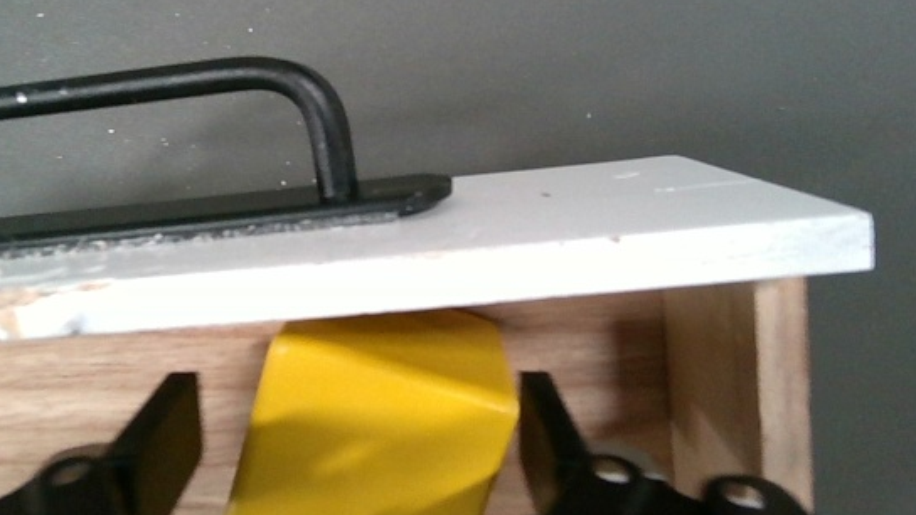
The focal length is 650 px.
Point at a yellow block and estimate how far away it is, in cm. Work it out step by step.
Location: (381, 424)
Edge pixels: (252, 411), (493, 474)
Size in the image = sqrt((493 - 252)^2 + (474 - 411)^2) = 249 px
Real size: about 4.9 cm
Distance = focal length * real size / size in the image = 650 * 4.9 / 249 = 12.8 cm
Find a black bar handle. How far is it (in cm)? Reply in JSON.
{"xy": [292, 79], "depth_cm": 13.0}
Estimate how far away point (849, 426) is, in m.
0.29
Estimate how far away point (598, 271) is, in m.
0.10
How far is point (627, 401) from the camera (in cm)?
16.6
